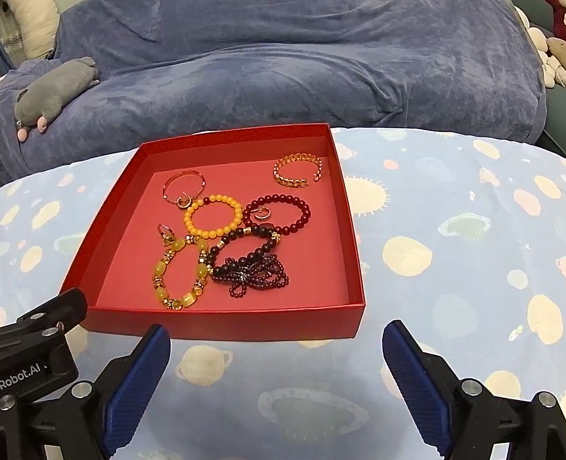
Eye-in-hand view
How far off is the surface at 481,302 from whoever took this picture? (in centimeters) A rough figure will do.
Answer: 21 centimeters
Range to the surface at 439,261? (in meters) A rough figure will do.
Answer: 0.25 meters
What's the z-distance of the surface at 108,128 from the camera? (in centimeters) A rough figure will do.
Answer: 79 centimeters
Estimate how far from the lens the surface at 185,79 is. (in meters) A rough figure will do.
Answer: 0.82 meters
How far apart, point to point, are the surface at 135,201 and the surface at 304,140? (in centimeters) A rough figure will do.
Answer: 22 centimeters
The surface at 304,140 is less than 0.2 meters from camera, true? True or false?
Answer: false
